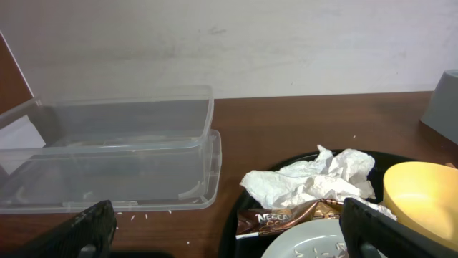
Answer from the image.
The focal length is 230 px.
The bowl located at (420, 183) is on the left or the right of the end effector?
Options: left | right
right
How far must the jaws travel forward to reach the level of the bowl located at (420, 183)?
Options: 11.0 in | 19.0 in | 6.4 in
6.4 in
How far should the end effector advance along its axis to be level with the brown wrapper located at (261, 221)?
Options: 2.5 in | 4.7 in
4.7 in
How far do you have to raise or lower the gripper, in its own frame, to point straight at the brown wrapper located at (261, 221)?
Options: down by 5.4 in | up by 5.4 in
down by 5.4 in
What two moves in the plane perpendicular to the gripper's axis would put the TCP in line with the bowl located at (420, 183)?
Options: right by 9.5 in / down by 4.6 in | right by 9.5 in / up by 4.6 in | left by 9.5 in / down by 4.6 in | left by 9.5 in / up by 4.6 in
right by 9.5 in / down by 4.6 in
